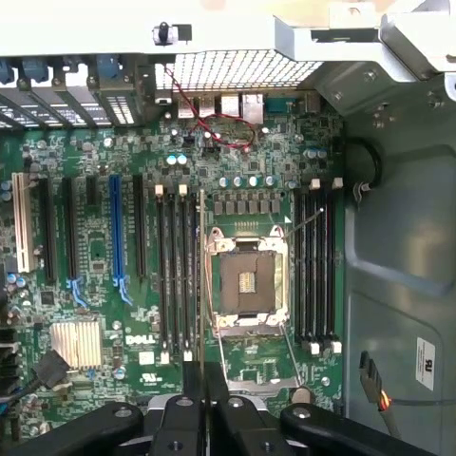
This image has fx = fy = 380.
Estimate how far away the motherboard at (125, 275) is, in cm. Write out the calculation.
Physical size: about 30.9 cm
Edges: (5, 283), (342, 261)
Size in the image = sqrt((342 - 5)^2 + (283 - 261)^2) = 338 px
Distance from the camera = focal length * physical size / size in the image = 380 * 30.9 / 338 = 34.7 cm
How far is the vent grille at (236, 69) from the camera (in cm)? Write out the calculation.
Physical size: about 10.0 cm
Edges: (173, 72), (317, 67)
Size in the image = sqrt((317 - 173)^2 + (72 - 67)^2) = 144 px
Distance from the camera = focal length * physical size / size in the image = 380 * 10.0 / 144 = 26.4 cm
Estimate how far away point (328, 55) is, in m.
0.198
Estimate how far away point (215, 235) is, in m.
0.342
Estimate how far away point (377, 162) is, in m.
0.287
